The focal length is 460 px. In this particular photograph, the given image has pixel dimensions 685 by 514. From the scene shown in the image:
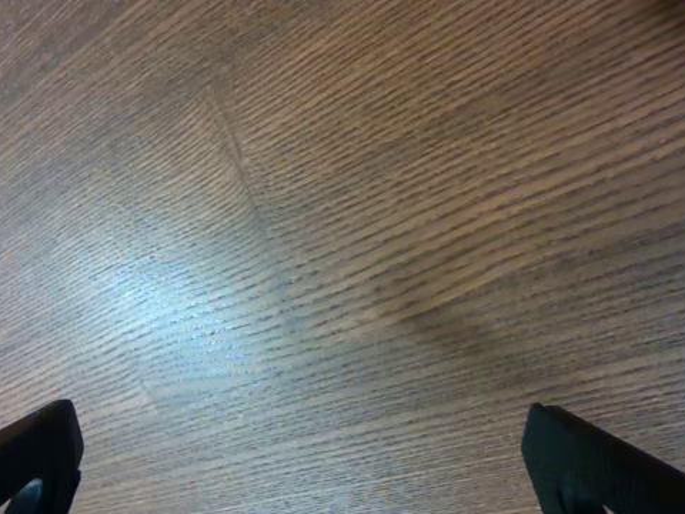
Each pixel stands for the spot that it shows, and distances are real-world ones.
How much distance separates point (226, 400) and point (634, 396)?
12.9 cm

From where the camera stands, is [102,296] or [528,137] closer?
[528,137]

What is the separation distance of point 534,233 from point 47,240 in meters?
0.192

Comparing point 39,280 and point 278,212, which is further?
point 39,280

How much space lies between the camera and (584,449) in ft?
0.259

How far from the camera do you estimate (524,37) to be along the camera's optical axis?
129 mm

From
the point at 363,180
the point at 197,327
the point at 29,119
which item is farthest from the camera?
the point at 29,119

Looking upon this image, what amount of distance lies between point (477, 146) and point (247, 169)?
7.6 centimetres

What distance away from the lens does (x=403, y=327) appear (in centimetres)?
14.6

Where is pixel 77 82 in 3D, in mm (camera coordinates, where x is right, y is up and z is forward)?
(-108, 72, 181)

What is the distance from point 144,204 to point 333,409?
0.342 ft

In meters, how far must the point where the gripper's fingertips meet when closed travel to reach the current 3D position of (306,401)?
0.066

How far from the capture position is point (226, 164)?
162 millimetres

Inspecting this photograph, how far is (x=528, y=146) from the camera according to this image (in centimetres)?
13.1

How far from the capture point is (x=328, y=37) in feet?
0.482

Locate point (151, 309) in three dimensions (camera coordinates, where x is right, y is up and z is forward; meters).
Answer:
(-0.075, -0.021, 0.178)

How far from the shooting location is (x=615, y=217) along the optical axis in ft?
0.414

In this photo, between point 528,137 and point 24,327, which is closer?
point 528,137

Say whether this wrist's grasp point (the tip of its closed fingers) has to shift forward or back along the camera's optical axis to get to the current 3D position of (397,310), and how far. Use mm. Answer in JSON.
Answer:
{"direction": "forward", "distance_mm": 52}

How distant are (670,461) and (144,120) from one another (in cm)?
19.9

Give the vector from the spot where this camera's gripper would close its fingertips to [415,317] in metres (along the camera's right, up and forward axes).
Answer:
(0.029, 0.016, 0.050)

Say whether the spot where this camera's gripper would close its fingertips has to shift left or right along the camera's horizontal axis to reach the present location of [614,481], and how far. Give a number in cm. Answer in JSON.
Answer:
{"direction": "right", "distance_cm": 4.7}

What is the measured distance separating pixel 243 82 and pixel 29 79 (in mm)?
108

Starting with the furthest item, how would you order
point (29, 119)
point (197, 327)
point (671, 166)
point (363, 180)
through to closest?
point (29, 119), point (197, 327), point (363, 180), point (671, 166)

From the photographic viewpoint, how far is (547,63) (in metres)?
0.128

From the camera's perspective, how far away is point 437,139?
0.455ft

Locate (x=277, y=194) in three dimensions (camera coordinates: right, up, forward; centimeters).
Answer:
(-2.2, 2.1, 15.7)
